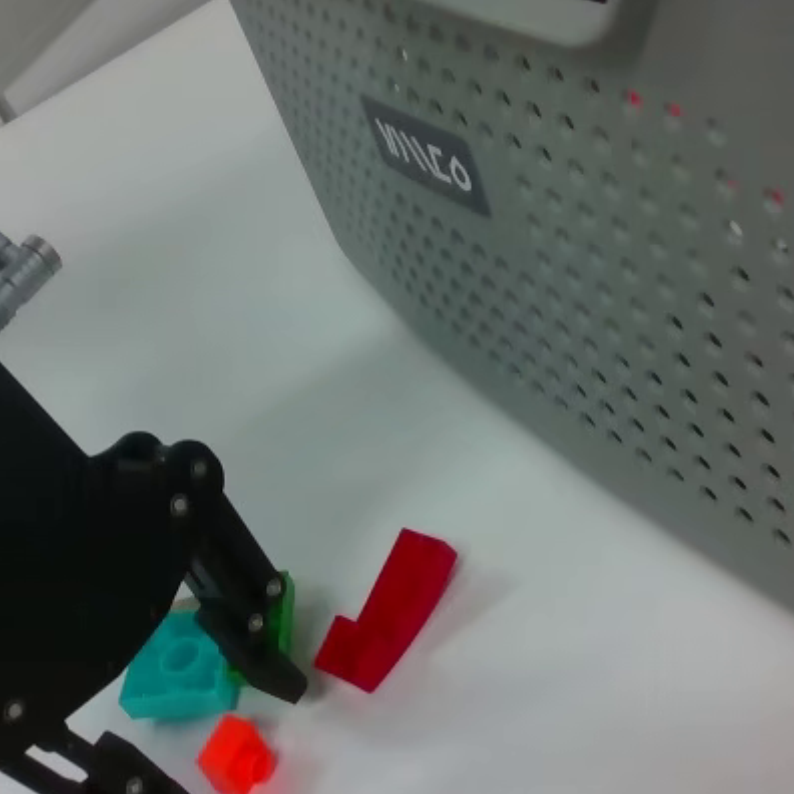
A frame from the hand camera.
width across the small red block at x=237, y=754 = 1.9 centimeters
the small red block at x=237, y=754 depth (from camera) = 31.3 centimeters
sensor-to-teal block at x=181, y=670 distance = 34.0 centimeters
